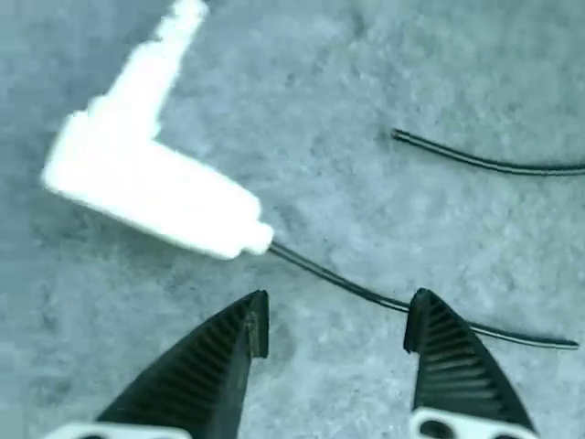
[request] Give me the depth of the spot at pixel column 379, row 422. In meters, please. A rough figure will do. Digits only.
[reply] 0.16
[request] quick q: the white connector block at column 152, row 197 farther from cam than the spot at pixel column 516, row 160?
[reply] No.
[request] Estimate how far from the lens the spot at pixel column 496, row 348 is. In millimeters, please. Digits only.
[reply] 165
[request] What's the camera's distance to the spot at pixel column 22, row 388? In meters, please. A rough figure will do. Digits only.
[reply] 0.13
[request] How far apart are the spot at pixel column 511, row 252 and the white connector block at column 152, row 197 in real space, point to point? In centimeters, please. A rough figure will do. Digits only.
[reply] 13
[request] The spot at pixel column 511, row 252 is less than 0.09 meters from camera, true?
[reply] No.
